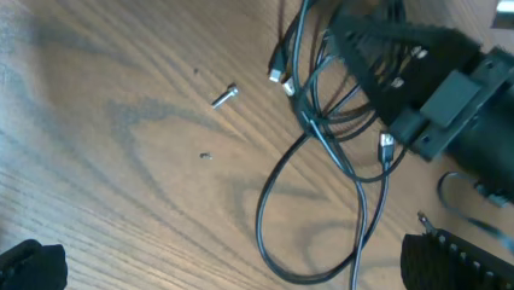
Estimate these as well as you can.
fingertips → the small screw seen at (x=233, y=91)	8.4 in
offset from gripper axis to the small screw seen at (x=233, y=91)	right by 0.1 in, down by 1.7 in
